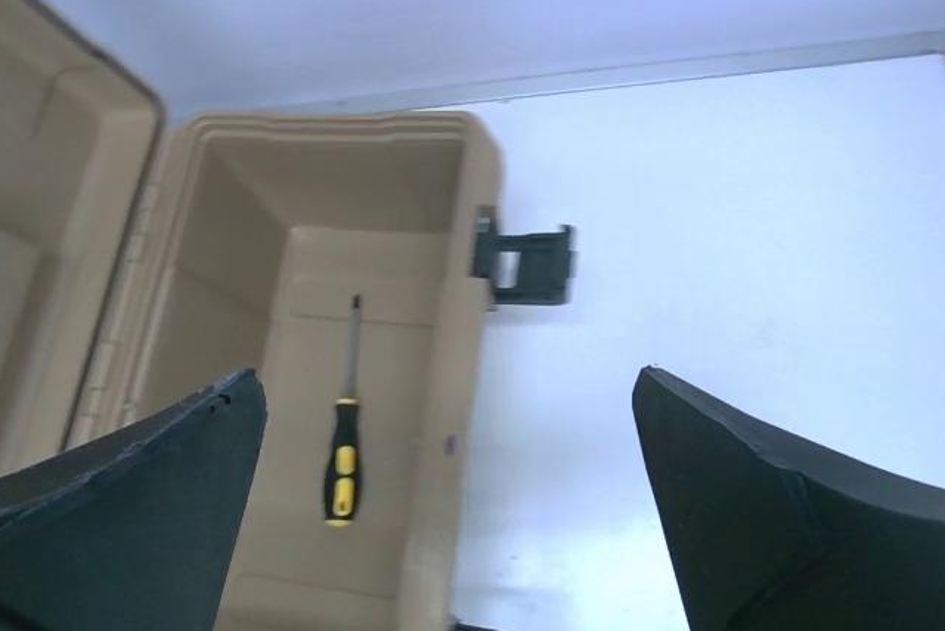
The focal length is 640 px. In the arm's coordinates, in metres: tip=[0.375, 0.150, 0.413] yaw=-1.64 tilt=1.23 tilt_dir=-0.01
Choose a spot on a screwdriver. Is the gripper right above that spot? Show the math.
Screwdriver: at (343, 482)
Going straight down, the gripper lands at: (535, 489)
Offset right in the picture ≈ -0.153 m
Offset up in the picture ≈ 0.004 m
Picture right, in the arm's axes = (cos(yaw), sin(yaw)) = (cos(-1.64), sin(-1.64)) = (-0.069, -0.998)
Picture up, in the arm's axes = (-sin(yaw), cos(yaw)) = (0.998, -0.069)
Move = offset right * picture right + offset up * picture up = -0.153 * (-0.069, -0.998) + 0.004 * (0.998, -0.069) = (0.015, 0.152) m
Target = tip + move = (0.375, 0.150) + (0.015, 0.152) = (0.390, 0.302) m
Length of the move = sqrt(0.015^2 + 0.152^2) = 0.153 m
Lined up (within 0.02 m)? 0.153 >= 0.02, so no
